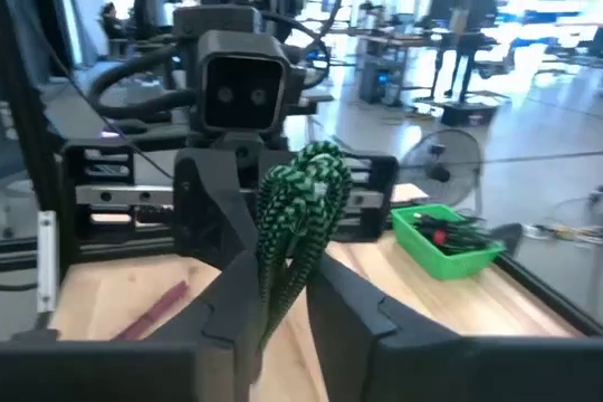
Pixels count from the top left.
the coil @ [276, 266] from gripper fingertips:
1.2cm
